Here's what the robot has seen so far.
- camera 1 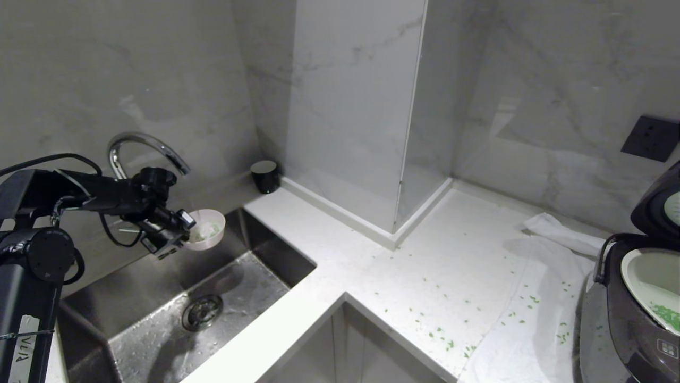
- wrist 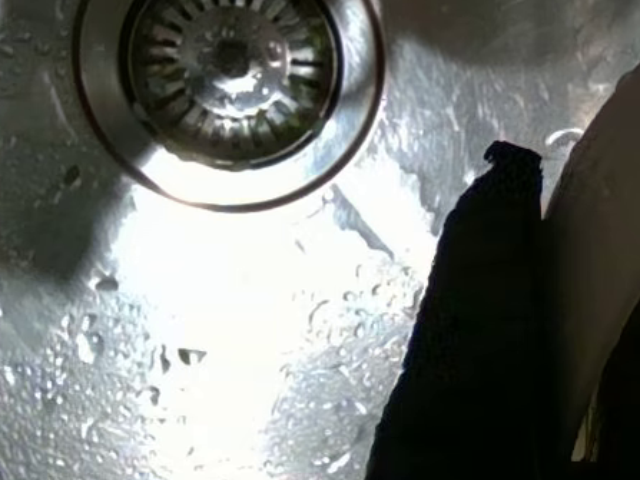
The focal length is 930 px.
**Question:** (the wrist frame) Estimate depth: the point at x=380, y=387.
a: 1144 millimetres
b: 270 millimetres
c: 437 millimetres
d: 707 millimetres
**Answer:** c

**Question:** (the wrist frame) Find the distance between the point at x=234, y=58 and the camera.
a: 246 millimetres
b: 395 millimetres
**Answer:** b

